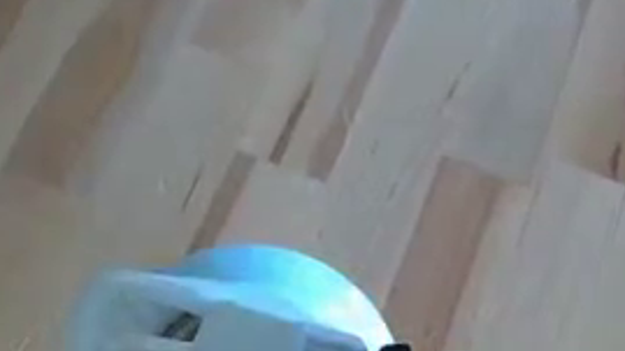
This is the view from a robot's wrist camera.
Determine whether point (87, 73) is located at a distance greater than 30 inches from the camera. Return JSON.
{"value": false}

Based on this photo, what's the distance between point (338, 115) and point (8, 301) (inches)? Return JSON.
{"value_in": 6}

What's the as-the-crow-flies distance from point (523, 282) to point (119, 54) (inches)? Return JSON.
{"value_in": 8}

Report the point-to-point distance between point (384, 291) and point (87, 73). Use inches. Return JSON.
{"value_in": 7}

